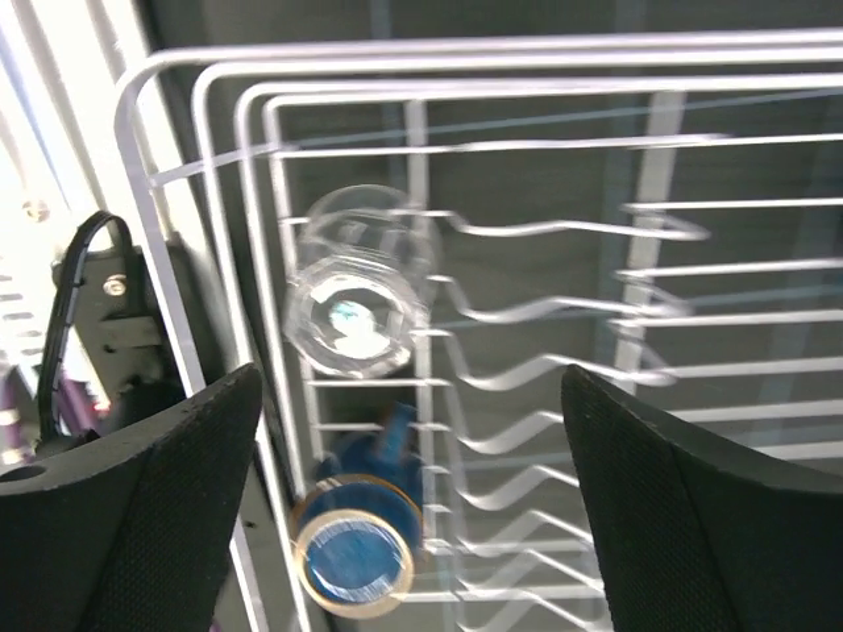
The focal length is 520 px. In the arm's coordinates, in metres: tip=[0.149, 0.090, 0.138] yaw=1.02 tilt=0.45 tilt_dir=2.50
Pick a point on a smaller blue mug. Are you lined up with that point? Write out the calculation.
Smaller blue mug: pixel (358, 523)
Going straight down, the gripper lands at: (406, 316)
Offset right in the image ≈ -0.021 m
Offset up in the image ≈ -0.092 m
Image right, in the arm's axes = (cos(yaw), sin(yaw)) = (cos(1.02), sin(1.02)) = (0.523, 0.852)
Image up, in the arm's axes = (-sin(yaw), cos(yaw)) = (-0.852, 0.523)
Move = offset right · image right + offset up · image up = -0.021 · (0.523, 0.852) + (-0.092) · (-0.852, 0.523) = (0.067, -0.066) m
Goal = tip + move = (0.149, 0.090) + (0.067, -0.066) = (0.216, 0.024) m
Length of the move = √(0.067² + (-0.066)²) = 0.094 m
Lined up (within 0.02 m)? 0.094 ≥ 0.02, so no
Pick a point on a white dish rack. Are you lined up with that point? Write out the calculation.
White dish rack: pixel (543, 576)
Going straight down, the gripper lands at: (406, 316)
Offset right in the image ≈ 0.102 m
Offset up in the image ≈ -0.252 m
Image right, in the arm's axes = (cos(yaw), sin(yaw)) = (cos(1.02), sin(1.02)) = (0.523, 0.852)
Image up, in the arm's axes = (-sin(yaw), cos(yaw)) = (-0.852, 0.523)
Move = offset right · image right + offset up · image up = 0.102 · (0.523, 0.852) + (-0.252) · (-0.852, 0.523) = (0.268, -0.045) m
Goal = tip + move = (0.149, 0.090) + (0.268, -0.045) = (0.417, 0.045) m
Length of the move = √(0.268² + (-0.045)²) = 0.272 m
Lined up (within 0.02 m)? 0.272 ≥ 0.02, so no
